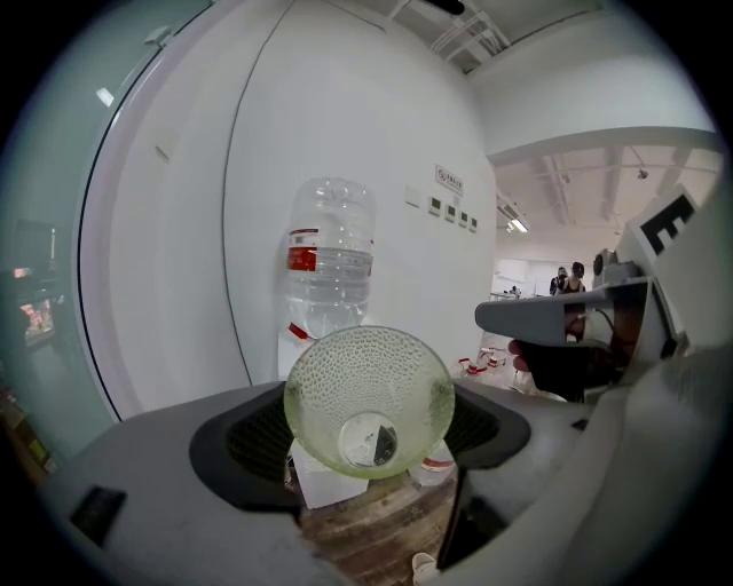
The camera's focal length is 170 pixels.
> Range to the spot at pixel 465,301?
I'd say 44.9 inches.
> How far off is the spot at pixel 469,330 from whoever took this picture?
Roughly 48.0 inches.
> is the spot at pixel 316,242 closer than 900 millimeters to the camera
yes
